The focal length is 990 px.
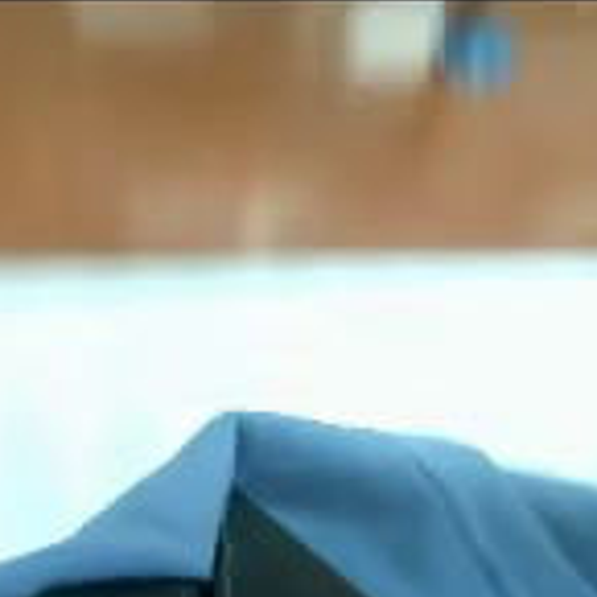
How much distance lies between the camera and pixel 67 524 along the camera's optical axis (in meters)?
0.652

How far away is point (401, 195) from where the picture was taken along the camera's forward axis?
0.905 m

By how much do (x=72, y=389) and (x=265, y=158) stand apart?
0.267m

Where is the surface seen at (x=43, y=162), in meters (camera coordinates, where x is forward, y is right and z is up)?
(0.807, -0.209, 0.112)

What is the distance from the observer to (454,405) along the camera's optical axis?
2.626 feet

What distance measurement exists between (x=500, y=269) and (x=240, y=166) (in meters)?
0.260

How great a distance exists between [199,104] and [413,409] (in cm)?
30.4

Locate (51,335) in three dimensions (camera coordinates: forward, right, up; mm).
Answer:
(764, -193, -29)

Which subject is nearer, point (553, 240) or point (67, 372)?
point (67, 372)

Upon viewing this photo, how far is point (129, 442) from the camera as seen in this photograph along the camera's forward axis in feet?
2.325

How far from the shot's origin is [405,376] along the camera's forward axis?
0.811 m

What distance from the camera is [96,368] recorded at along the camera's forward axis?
751mm

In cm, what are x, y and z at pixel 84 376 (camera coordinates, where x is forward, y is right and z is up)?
(74.2, -16.3, -5.9)

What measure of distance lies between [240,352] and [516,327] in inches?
9.91

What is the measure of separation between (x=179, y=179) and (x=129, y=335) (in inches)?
5.89

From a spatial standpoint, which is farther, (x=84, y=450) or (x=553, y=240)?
(x=553, y=240)

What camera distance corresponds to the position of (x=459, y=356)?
840 mm

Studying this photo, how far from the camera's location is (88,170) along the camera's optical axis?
820 millimetres

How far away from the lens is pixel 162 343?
0.782 metres

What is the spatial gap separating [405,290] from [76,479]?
1.151ft
